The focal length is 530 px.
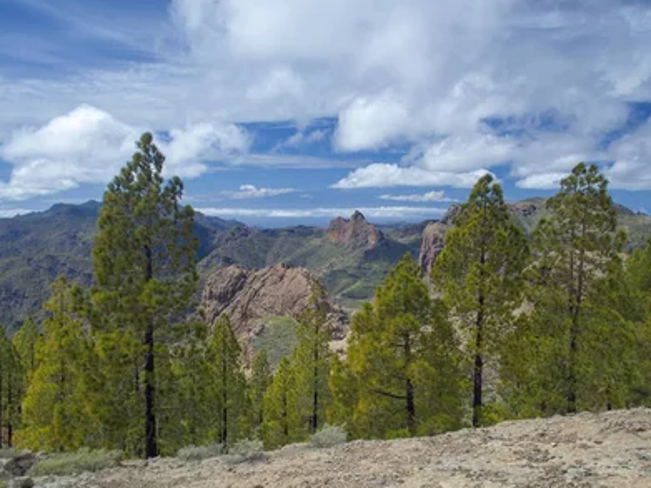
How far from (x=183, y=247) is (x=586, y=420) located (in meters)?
13.7

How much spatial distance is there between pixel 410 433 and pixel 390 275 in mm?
5716

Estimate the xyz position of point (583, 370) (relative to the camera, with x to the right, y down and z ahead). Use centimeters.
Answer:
(860, 423, 1707)

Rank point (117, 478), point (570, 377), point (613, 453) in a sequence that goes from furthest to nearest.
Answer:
point (570, 377) > point (117, 478) > point (613, 453)

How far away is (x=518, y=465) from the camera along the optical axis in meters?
10.2

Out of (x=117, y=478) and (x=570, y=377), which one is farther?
(x=570, y=377)

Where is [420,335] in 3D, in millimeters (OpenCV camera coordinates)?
(3391, 3281, 18521)

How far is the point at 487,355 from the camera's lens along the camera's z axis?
714 inches

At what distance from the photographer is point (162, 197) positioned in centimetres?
1813

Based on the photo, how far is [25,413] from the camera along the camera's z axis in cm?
2596

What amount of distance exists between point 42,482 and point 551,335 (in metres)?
15.9

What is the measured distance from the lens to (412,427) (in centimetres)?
1864

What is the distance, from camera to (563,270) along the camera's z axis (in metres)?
18.4

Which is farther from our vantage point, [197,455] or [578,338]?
[578,338]

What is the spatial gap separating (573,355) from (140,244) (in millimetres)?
15071

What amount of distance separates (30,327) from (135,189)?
109ft

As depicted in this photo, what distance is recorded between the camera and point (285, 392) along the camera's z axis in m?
34.6

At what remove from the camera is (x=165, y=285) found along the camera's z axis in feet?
58.1

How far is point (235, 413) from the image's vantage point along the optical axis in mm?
35185

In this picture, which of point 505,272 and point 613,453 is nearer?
point 613,453

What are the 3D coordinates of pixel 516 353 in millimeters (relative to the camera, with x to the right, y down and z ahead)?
(6628, 3816, 17830)

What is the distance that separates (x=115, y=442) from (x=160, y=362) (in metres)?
3.01

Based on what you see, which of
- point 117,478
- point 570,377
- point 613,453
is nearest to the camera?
point 613,453
